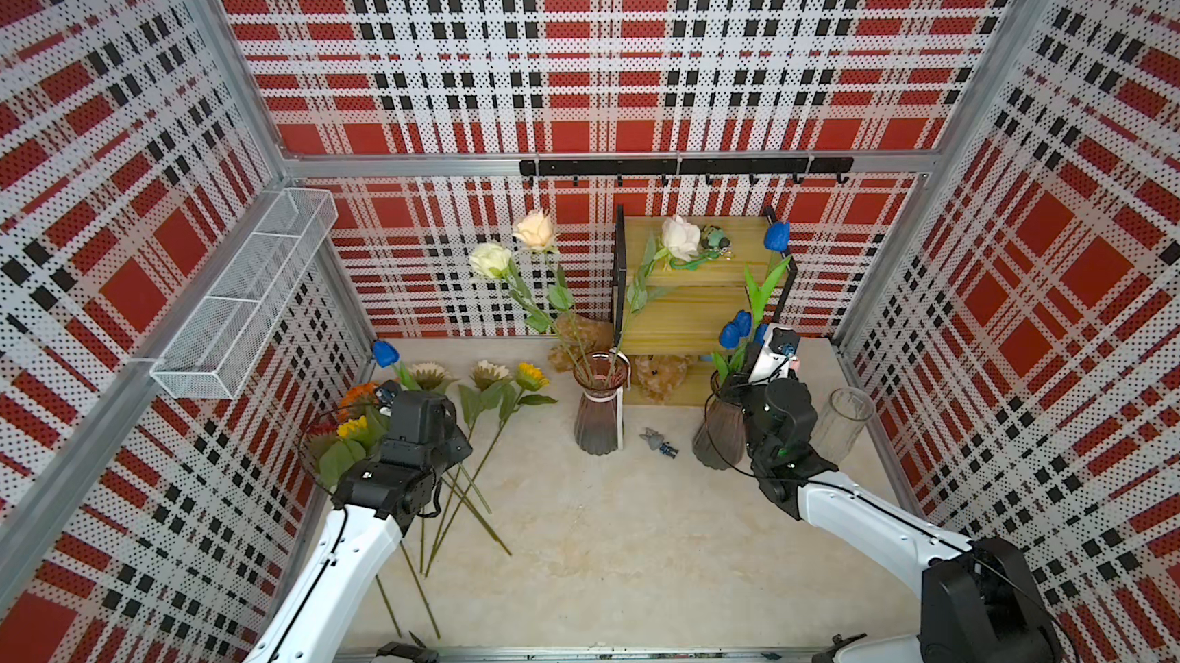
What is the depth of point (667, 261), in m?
0.853
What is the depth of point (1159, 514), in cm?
59.0
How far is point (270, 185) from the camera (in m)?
0.905
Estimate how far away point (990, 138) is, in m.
0.830
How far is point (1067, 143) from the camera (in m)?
0.698
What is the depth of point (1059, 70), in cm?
71.0
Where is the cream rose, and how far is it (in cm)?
(536, 228), 77.8 cm
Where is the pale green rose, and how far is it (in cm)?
(492, 259), 80.2 cm
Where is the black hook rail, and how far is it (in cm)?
(753, 167), 91.1 cm
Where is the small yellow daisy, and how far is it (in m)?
(362, 422), 1.013 m
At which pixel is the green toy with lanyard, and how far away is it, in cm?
(714, 244), 89.4 cm
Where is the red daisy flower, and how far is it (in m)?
(318, 437), 1.008 m
